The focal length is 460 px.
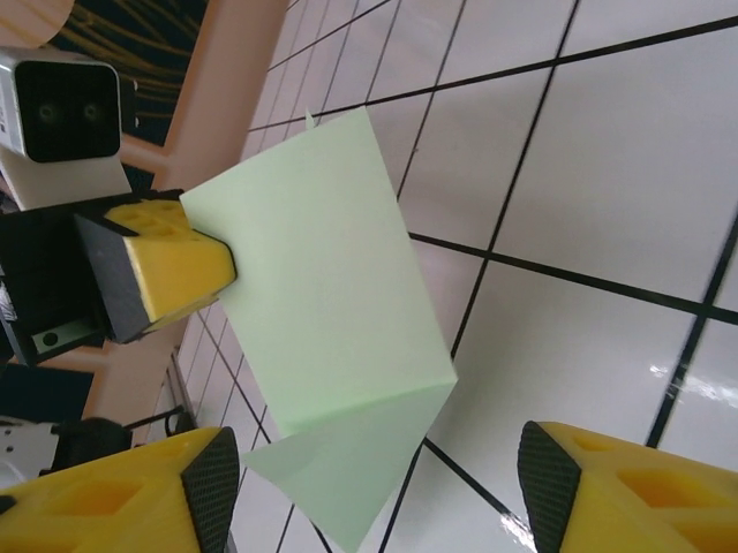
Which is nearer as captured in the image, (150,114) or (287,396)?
(287,396)

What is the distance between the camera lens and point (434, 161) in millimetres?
287

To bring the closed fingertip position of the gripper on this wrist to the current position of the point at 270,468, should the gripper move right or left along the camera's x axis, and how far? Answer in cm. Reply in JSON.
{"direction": "left", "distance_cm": 4.0}

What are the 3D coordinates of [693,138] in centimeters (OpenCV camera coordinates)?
(11.5, -5.0, 15.9)

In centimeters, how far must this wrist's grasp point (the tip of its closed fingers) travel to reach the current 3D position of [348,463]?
9.1

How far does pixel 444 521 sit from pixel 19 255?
219 mm

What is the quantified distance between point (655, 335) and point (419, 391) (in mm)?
83

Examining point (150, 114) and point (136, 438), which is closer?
point (150, 114)

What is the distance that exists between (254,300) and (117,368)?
72.4cm

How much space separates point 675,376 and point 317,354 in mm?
121

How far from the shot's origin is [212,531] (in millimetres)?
81

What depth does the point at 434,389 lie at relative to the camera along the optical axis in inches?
6.03

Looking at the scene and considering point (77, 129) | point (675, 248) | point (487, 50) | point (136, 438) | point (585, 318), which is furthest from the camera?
point (136, 438)

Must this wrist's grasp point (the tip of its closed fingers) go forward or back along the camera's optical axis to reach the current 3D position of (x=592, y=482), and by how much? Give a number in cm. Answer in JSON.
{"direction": "back", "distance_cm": 2.8}

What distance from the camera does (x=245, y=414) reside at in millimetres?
452

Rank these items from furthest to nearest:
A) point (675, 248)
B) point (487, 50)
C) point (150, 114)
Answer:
point (150, 114) > point (487, 50) > point (675, 248)

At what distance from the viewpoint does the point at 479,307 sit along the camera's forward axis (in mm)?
226

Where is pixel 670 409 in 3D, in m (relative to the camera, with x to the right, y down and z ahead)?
(0.097, 0.041, 0.145)

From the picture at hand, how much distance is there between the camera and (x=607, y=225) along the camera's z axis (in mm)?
179

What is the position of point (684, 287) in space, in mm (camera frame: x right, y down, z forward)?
(105, 2, 150)

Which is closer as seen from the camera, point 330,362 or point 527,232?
point 330,362

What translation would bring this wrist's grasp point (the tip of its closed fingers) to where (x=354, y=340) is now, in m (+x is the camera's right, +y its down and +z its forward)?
(-0.007, -0.014, 0.068)

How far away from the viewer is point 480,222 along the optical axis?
0.785 ft

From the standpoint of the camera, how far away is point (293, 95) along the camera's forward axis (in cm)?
57.9

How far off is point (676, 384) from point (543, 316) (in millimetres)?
57

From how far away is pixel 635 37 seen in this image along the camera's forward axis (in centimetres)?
18.8
